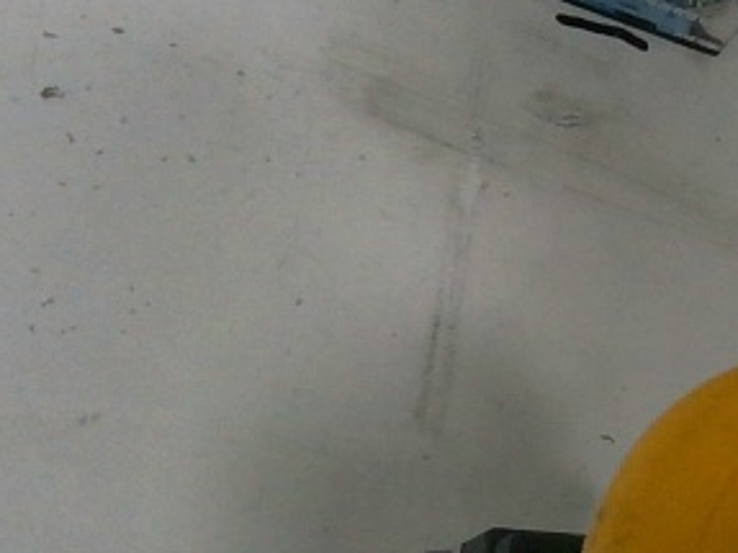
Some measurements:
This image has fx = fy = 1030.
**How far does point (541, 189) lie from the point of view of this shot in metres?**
0.149 metres

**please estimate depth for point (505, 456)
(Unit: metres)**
0.137 metres

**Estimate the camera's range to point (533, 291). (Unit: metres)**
0.144 metres

